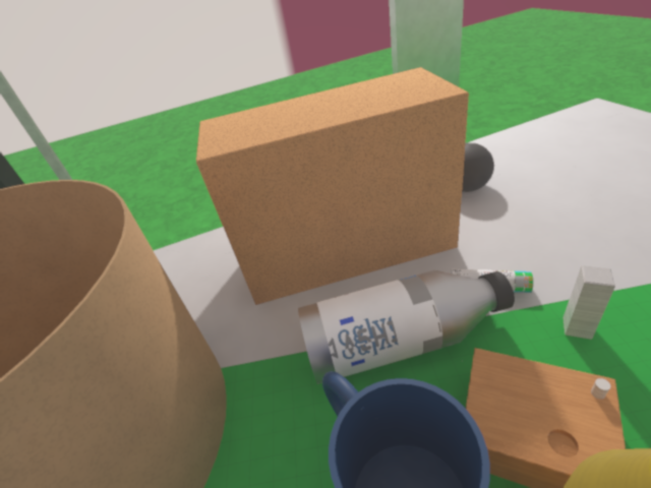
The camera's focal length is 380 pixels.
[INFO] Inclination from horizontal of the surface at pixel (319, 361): 64 deg
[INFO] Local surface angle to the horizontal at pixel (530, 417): 0 deg
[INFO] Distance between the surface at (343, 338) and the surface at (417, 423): 6.9 centimeters
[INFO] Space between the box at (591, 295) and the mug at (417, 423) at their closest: 13.6 centimeters
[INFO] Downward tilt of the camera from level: 38 deg
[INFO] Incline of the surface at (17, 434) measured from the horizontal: 90 deg
